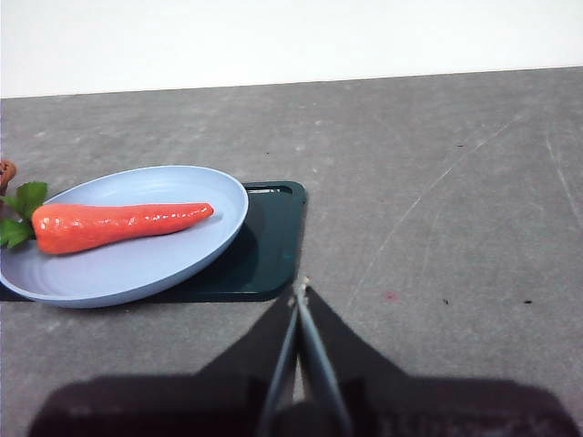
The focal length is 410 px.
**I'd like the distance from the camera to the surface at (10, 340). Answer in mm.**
Around 287 millimeters.

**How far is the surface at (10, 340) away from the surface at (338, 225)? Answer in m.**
Close to 0.262 meters.

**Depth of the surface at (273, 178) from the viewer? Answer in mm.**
The camera is 451 millimeters from the surface at (273, 178).

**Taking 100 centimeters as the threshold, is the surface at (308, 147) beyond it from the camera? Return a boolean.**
False

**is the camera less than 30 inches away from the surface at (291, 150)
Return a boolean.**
True

